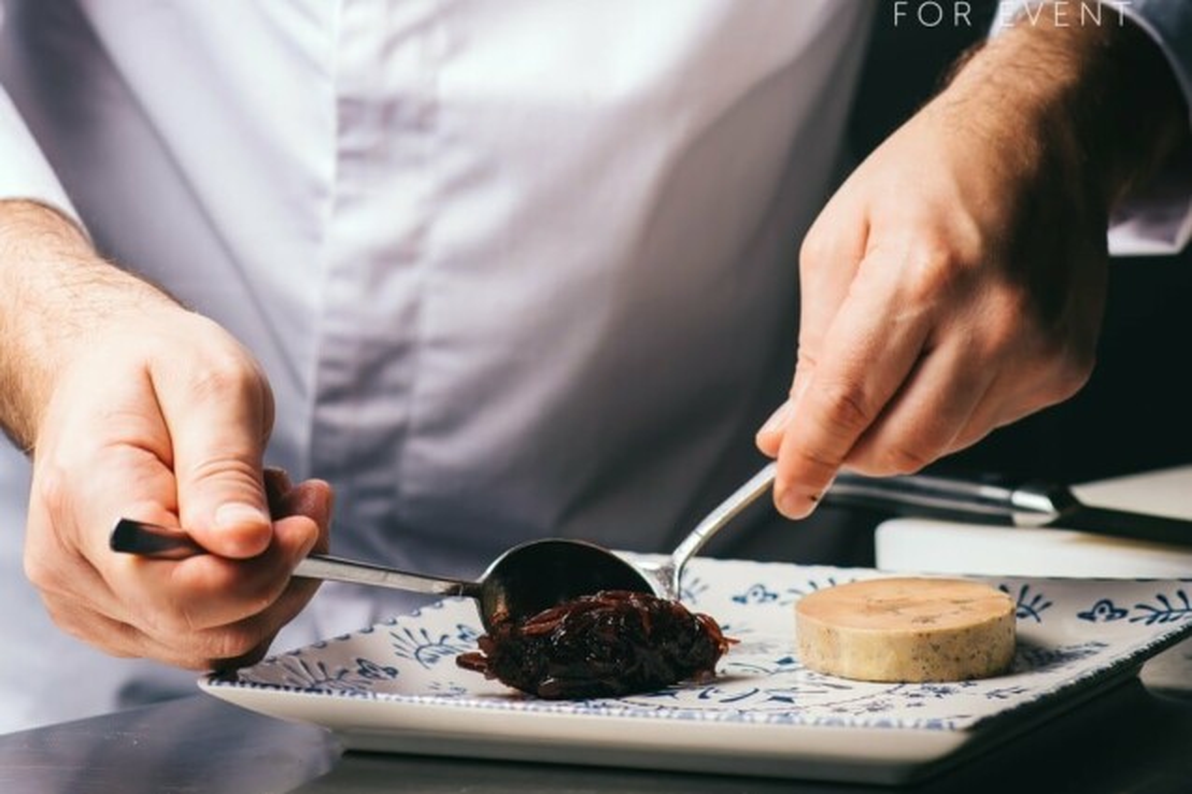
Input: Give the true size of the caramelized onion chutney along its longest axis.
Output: Around 70 mm
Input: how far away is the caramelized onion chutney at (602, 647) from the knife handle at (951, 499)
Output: Around 209 mm
